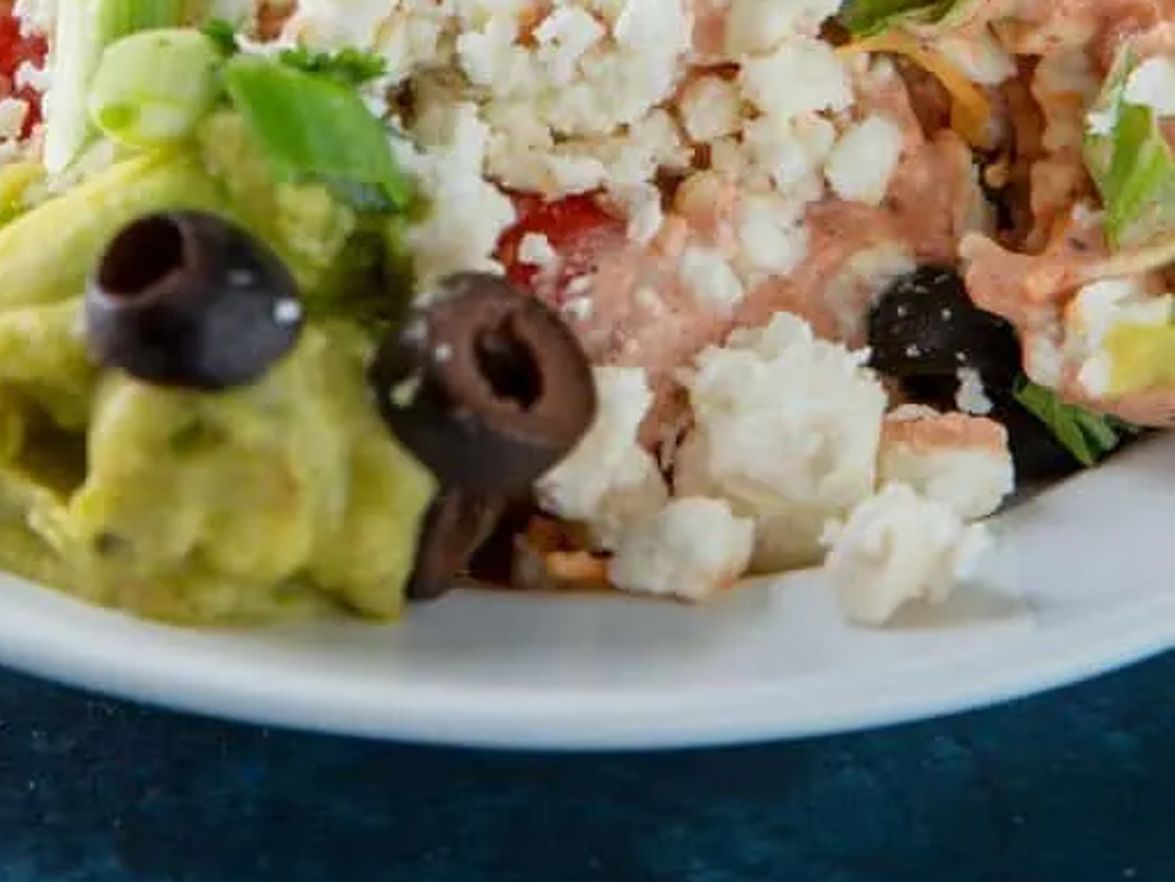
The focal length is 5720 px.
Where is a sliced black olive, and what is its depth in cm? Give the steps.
Location: (483, 386)
Edges: (414, 303), (555, 465)
Size in the image = sqrt((555 - 414)^2 + (465 - 303)^2) = 215 px
True size ≈ 2.3 cm
Depth = focal length * true size / size in the image = 5720 * 2.3 / 215 = 61.2 cm
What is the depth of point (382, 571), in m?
0.610
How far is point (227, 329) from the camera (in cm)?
60.0
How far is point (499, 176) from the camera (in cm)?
63.0
